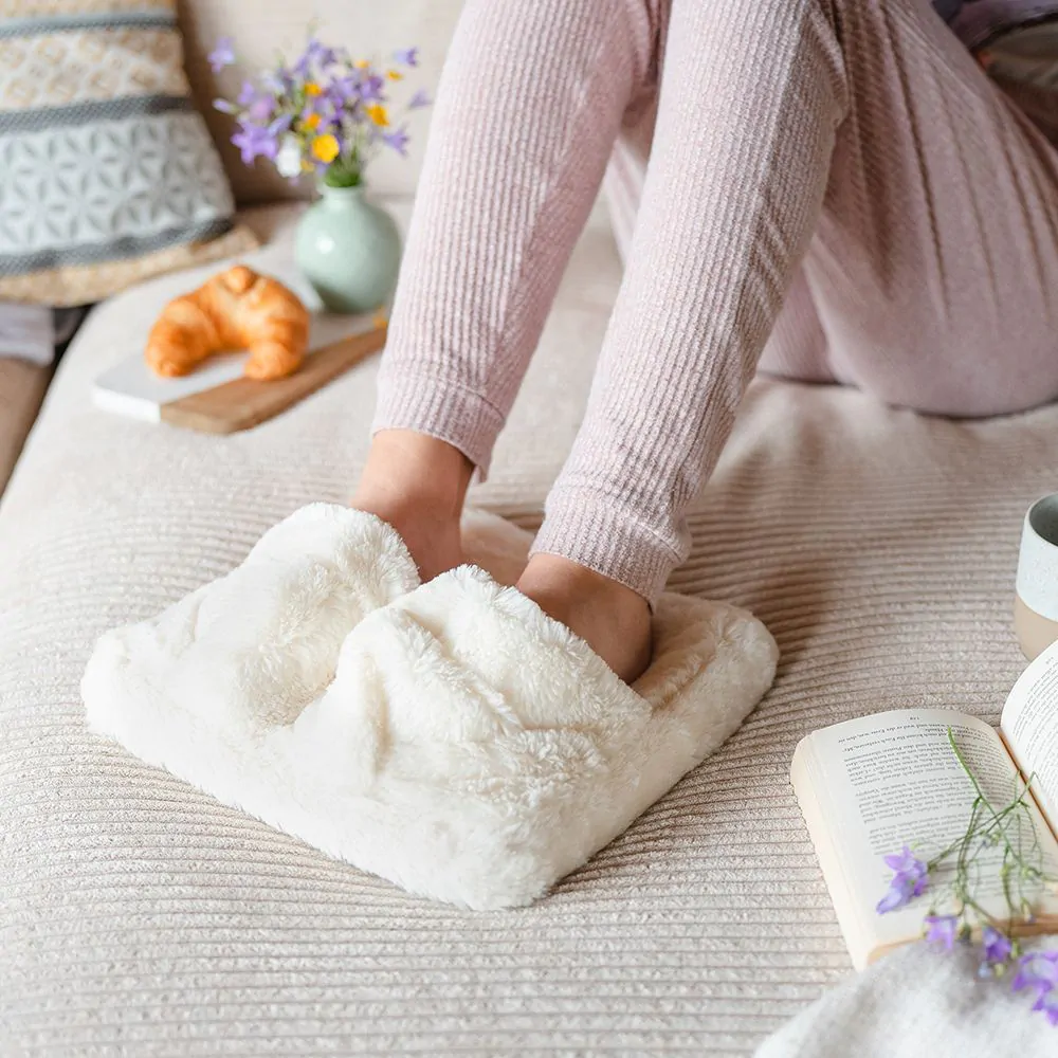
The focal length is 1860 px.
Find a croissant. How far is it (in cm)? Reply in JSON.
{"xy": [231, 326], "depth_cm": 129.9}
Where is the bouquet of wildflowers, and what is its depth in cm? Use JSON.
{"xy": [320, 112], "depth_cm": 131.6}
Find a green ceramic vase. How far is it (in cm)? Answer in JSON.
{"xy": [348, 251], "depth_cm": 135.4}
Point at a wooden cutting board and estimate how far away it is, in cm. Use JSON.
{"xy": [227, 383], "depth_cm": 127.1}
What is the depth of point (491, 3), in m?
1.05
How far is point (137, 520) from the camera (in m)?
1.12
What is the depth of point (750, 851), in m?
0.93
